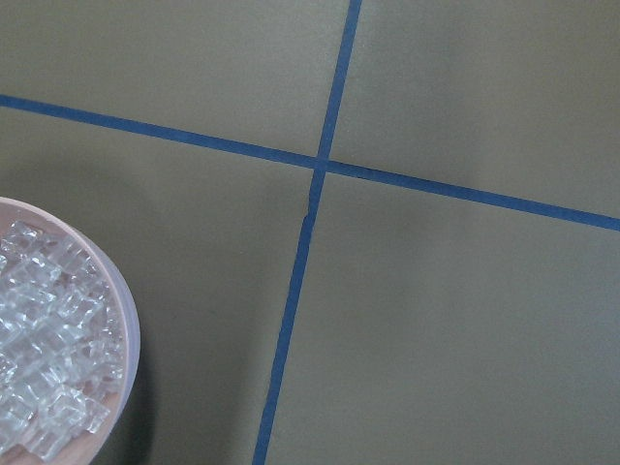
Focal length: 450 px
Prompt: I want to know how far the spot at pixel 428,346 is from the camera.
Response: It's roughly 37.2 cm from the lens.

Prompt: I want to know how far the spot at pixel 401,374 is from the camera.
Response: It's roughly 37.0 cm from the lens.

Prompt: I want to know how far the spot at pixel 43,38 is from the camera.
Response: It's roughly 38.9 cm from the lens.

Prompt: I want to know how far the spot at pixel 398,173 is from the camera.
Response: It's roughly 38.1 cm from the lens.

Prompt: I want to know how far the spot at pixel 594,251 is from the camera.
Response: It's roughly 37.7 cm from the lens.

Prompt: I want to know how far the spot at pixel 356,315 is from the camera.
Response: It's roughly 37.4 cm from the lens.

